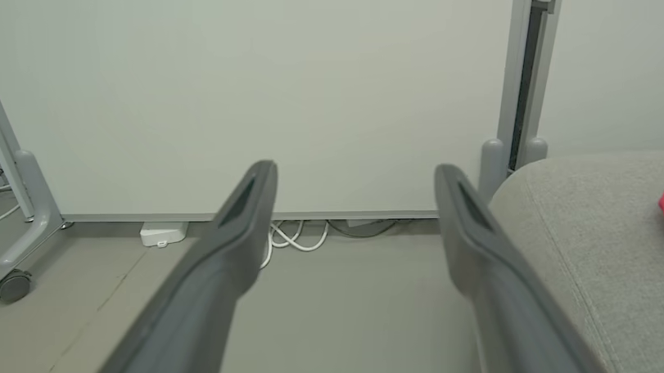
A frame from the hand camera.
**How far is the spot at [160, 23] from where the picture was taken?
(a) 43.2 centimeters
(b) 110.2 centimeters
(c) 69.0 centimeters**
(c)

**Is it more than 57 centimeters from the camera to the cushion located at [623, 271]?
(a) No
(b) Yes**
(a)

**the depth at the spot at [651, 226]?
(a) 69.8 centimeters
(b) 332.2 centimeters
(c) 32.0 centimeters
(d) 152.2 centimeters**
(c)

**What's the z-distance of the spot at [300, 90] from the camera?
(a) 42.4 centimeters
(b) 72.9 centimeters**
(b)

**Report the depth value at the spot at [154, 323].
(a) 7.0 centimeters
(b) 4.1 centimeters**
(a)

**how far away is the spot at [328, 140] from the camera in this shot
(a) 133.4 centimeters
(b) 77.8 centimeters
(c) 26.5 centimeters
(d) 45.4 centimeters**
(b)

